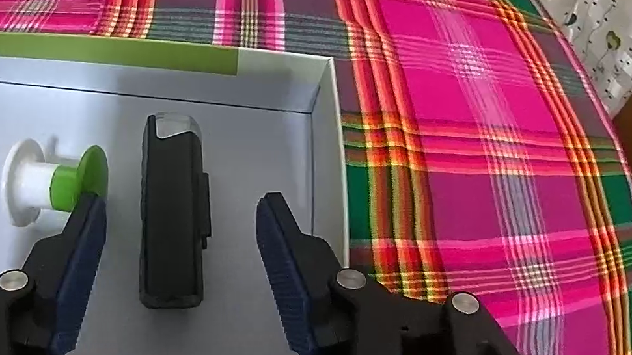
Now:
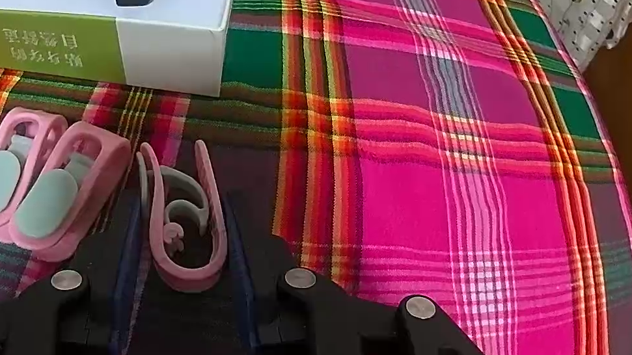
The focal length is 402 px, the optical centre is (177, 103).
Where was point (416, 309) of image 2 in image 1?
on the gripper
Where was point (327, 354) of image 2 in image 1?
on the gripper
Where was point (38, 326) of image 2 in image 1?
on the gripper
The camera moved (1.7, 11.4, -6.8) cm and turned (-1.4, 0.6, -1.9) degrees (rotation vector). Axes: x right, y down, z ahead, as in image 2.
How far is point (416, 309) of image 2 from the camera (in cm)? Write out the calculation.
Match in image 1: it moves with the camera, so can't triangulate
Estimated depth ~ 6.1 cm
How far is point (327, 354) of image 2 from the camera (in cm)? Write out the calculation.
Match in image 1: it moves with the camera, so can't triangulate
Estimated depth ~ 5.5 cm
